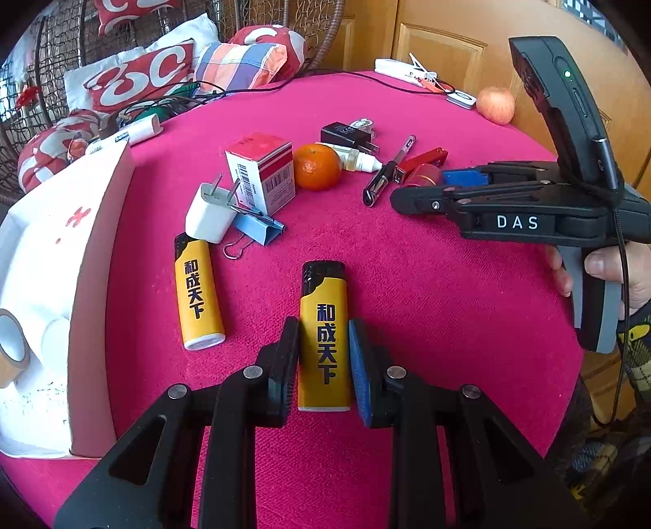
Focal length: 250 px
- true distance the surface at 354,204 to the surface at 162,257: 14.6 cm
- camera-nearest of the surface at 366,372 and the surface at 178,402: The surface at 178,402
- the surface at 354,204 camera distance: 18.4 cm
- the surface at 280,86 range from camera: 36.8 cm
